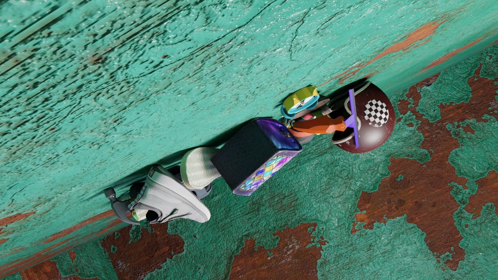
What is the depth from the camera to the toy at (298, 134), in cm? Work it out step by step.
Edges: (288, 128), (311, 115)
Actual span across the line of sight ~ 8.8 cm
Span in the image = sqrt((311 - 288)**2 + (128 - 115)**2) = 26 px
Focal length ~ 360 px
Distance from the camera = focal length * actual span / span in the image = 360 * 8.8 / 26 = 121.8 cm
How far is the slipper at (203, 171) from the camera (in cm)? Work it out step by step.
Edges: (200, 147), (200, 189)
Actual span across the line of sight ~ 11.5 cm
Span in the image = 189 - 147 = 42 px
Distance from the camera = focal length * actual span / span in the image = 360 * 11.5 / 42 = 98.6 cm
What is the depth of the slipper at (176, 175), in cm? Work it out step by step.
Edges: (132, 184), (212, 185)
Actual span across the line of sight ~ 23.8 cm
Span in the image = sqrt((212 - 132)**2 + (185 - 184)**2) = 80 px
Distance from the camera = focal length * actual span / span in the image = 360 * 23.8 / 80 = 107.1 cm
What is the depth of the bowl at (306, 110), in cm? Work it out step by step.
Edges: (292, 119), (324, 96)
Actual span across the line of sight ~ 10.8 cm
Span in the image = sqrt((324 - 292)**2 + (119 - 96)**2) = 39 px
Distance from the camera = focal length * actual span / span in the image = 360 * 10.8 / 39 = 99.7 cm
